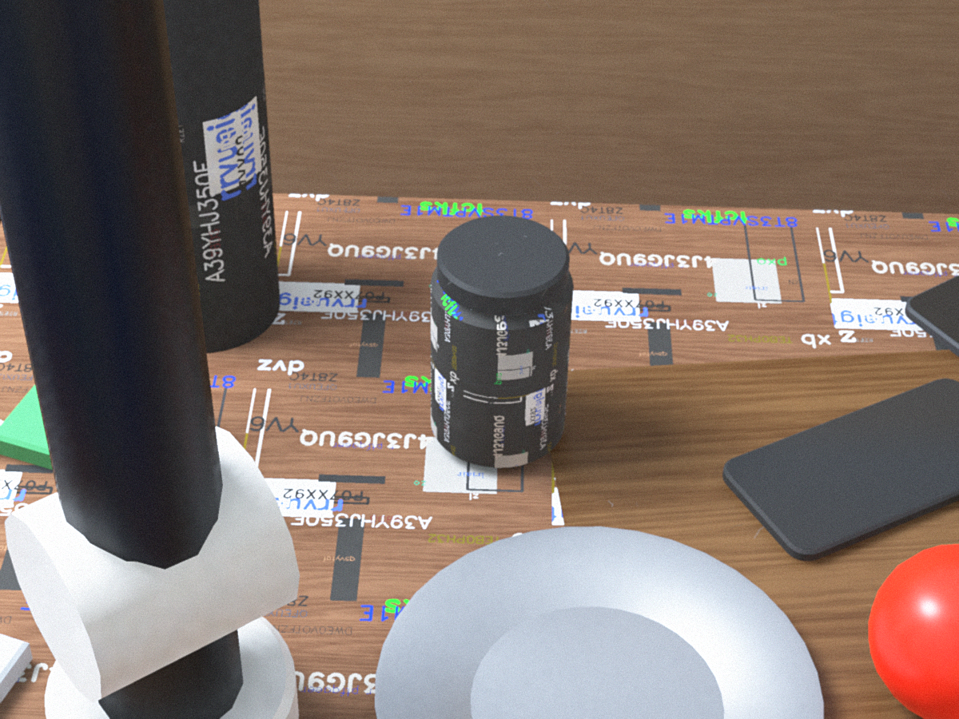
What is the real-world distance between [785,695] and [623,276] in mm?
330

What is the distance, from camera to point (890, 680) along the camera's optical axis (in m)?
0.816

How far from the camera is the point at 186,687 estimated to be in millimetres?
764

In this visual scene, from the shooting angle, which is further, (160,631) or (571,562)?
(571,562)

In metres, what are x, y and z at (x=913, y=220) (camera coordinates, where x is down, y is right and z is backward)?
(-0.087, 0.272, -1.134)

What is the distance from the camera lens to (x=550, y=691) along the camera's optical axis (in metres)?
0.843

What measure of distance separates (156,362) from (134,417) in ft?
0.080

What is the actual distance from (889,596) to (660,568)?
12.2 cm

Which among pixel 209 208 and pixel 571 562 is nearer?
pixel 571 562

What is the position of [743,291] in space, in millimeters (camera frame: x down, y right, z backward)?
(-41, 158, -1078)

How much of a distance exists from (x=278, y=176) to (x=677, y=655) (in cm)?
70.0

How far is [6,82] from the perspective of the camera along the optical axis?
1.879ft

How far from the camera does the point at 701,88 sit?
1.381 metres

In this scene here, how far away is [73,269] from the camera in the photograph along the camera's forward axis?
0.616 m

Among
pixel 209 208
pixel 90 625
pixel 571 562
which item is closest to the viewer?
pixel 90 625

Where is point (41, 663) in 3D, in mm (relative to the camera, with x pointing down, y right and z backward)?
(144, -208, -856)

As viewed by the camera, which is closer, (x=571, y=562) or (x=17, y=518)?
(x=17, y=518)

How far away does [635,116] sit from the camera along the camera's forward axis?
1399mm

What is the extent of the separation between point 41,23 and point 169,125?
67 mm

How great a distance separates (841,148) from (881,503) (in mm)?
542

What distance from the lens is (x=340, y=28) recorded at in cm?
135.5

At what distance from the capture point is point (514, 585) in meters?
0.884

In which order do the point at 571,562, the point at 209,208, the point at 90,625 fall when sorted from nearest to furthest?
the point at 90,625
the point at 571,562
the point at 209,208
